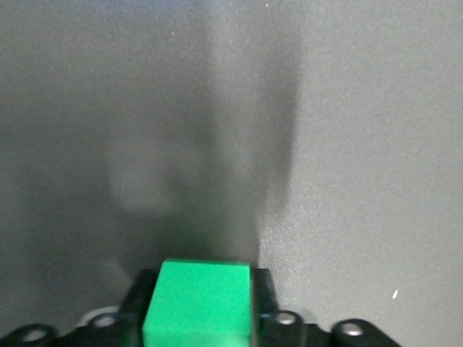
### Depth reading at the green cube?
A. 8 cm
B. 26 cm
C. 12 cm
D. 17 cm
C

